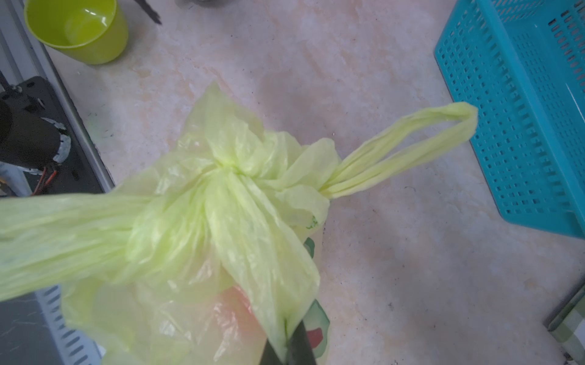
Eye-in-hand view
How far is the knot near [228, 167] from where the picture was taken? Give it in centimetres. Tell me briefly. The depth at the knot near [228, 167] is 8.5 centimeters.
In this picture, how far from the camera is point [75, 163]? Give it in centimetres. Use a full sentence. Seen from the camera, point [75, 163] lies at a depth of 27.4 centimeters.
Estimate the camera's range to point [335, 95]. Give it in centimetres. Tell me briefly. The camera is separated from point [335, 95] by 31.3 centimeters.
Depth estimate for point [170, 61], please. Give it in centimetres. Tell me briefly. The camera's distance to point [170, 61] comes out to 30.8 centimeters.
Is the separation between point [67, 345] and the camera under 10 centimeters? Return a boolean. false
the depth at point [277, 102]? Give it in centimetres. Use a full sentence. Relative to the camera, point [277, 102] sits at a depth of 30.7 centimeters.
